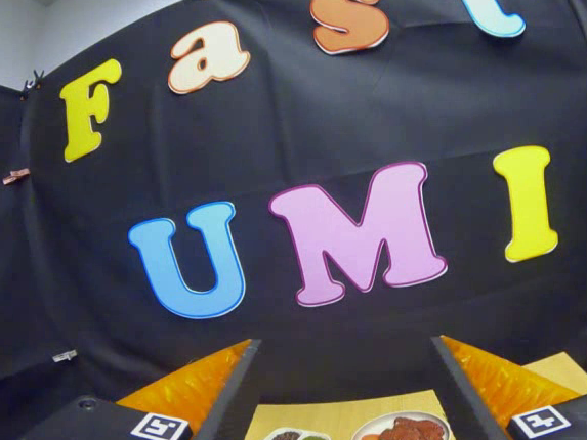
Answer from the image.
Tell me the distance between the camera and pixel x=441, y=9.
a: 991 mm b: 656 mm
Answer:
b
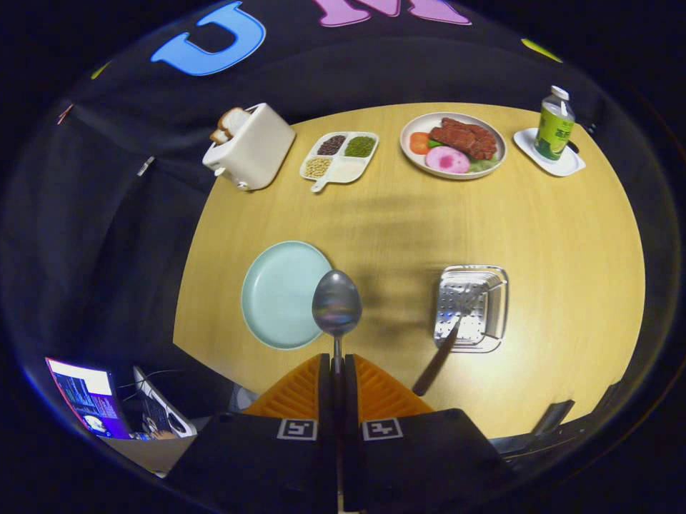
Tell me the distance between the camera and pixel x=190, y=270.
a: 892 mm b: 571 mm c: 366 mm d: 234 mm
Answer:
b
